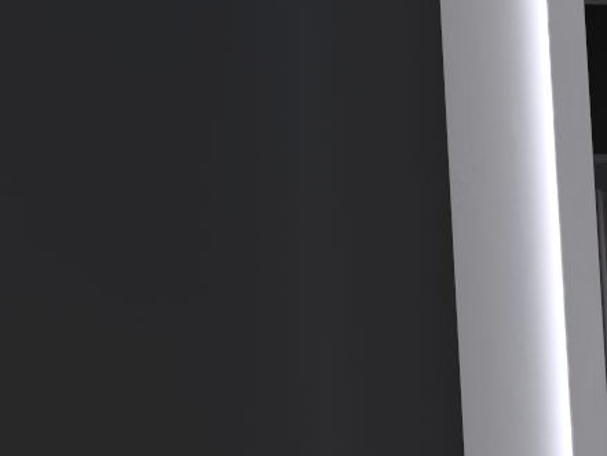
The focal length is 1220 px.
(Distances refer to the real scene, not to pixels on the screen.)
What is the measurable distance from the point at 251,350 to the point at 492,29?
360 millimetres

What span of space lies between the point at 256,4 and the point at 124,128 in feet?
0.56

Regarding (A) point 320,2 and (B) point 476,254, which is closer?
(B) point 476,254

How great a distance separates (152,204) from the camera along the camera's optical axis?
112 cm

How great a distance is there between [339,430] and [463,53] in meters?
0.37

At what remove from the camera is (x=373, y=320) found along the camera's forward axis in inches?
45.1

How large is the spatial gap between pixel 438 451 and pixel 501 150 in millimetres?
304

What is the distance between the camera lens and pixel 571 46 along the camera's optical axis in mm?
870

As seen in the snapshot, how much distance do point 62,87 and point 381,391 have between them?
400mm

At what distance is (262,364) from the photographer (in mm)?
1125

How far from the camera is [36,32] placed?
44.2 inches

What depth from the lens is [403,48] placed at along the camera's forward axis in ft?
3.87

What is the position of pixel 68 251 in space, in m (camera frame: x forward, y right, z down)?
(1.11, -0.21, 0.02)

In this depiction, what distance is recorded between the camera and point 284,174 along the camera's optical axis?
1.15m

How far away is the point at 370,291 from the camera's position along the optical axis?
115cm

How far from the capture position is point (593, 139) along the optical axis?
309 inches

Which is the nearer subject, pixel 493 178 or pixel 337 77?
pixel 493 178

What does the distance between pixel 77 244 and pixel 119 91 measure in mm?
143

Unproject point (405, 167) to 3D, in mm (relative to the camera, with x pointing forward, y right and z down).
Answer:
(1168, 98, -58)

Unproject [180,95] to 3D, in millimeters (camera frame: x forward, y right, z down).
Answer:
(1138, -111, -120)

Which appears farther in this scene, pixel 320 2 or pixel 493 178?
pixel 320 2
